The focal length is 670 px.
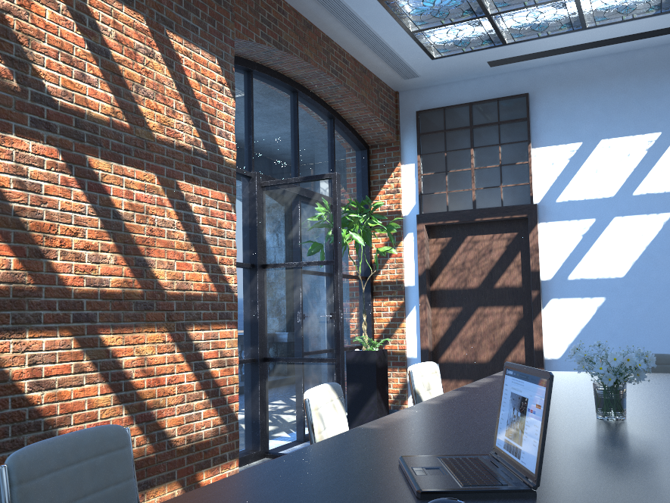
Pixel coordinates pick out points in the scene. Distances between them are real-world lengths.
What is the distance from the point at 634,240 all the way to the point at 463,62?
2.64 m

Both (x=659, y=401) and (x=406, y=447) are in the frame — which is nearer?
(x=406, y=447)

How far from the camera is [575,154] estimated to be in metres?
7.48

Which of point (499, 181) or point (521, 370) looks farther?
point (499, 181)

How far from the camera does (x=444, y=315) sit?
316 inches

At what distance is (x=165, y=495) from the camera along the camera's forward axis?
4.06 m

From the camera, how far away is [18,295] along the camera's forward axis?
10.5ft

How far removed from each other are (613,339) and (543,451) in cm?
617

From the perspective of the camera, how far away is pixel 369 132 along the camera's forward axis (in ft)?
26.7

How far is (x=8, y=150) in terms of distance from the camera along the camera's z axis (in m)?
3.21

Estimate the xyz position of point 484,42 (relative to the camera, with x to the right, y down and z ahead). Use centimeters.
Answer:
(154, -215, 703)

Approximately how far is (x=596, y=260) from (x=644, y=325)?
82 cm

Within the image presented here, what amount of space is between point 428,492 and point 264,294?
15.0 ft

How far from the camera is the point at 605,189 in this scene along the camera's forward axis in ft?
24.0

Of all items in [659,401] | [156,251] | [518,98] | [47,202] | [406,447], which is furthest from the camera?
[518,98]

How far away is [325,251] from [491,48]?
10.1 feet

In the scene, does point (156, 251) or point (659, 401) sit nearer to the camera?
point (659, 401)

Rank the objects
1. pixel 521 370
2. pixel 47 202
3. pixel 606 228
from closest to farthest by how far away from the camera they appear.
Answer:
pixel 521 370 < pixel 47 202 < pixel 606 228

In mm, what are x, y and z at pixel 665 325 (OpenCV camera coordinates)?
(3387, 760, 6968)

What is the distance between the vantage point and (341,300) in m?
5.68

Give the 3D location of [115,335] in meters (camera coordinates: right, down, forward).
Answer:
(-1.25, 0.48, 3.77)

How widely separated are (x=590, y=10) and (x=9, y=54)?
5193mm

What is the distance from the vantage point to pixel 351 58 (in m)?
7.21
